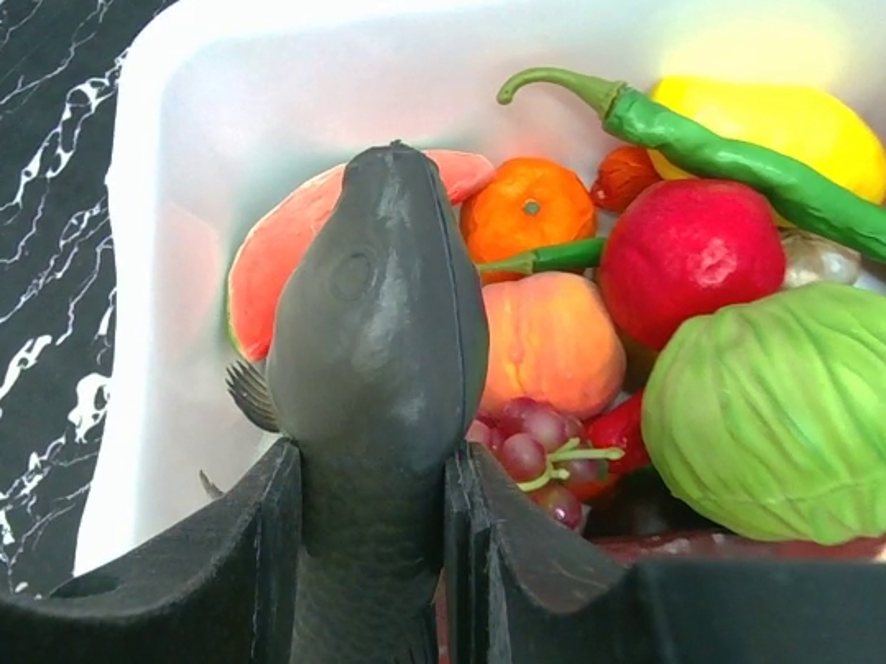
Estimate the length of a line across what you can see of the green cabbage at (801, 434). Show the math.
Actual size ≈ 8.0 cm
Edges: (796, 538), (810, 285)
Apparent size = √((810 - 796)² + (538 - 285)²) = 253 px
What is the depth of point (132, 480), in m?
0.237
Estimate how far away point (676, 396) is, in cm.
23.3
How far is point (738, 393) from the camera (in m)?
0.215
